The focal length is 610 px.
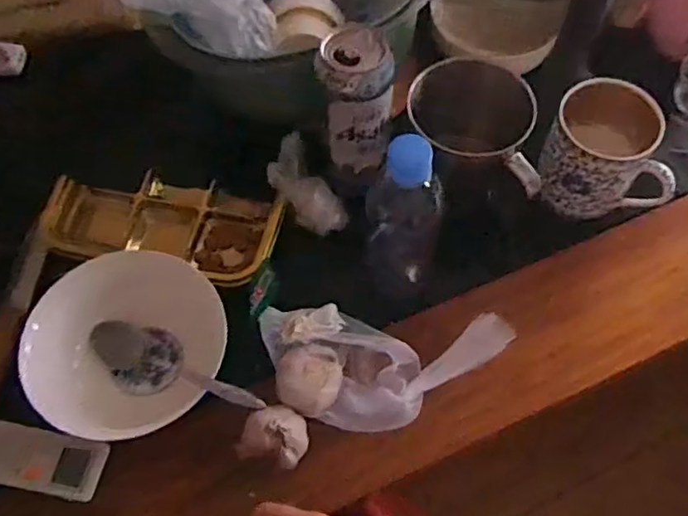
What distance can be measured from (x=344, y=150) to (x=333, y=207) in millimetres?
54

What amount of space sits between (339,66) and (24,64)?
42.1cm

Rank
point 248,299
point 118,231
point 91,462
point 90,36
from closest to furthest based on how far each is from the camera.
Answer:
point 91,462 < point 248,299 < point 118,231 < point 90,36

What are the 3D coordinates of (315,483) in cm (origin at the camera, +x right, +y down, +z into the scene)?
(-2.3, 19.3, 50.7)

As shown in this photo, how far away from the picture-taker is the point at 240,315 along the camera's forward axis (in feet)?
1.812

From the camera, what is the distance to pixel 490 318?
0.510 metres

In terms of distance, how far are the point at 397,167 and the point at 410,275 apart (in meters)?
0.158

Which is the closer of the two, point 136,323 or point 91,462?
point 91,462

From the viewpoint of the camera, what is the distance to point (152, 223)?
62.2cm

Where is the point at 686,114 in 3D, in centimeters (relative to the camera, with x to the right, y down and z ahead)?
(38.9, -16.2, 68.2)

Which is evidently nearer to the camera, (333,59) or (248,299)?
(333,59)

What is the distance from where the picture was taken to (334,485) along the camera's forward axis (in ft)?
1.660

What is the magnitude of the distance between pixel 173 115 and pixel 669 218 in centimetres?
64.5

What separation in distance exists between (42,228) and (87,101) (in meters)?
0.261

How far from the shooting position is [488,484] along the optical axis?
88.9cm

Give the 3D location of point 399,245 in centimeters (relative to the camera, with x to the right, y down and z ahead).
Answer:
(5.2, -1.1, 55.7)

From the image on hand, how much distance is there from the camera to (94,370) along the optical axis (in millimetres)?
534

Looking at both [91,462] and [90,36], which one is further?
[90,36]

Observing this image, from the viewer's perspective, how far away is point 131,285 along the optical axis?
0.552 m

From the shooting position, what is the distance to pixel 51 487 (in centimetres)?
48.8

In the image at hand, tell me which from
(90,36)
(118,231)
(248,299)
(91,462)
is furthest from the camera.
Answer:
(90,36)

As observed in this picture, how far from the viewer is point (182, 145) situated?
89.2 cm

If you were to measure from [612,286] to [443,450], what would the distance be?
230 mm
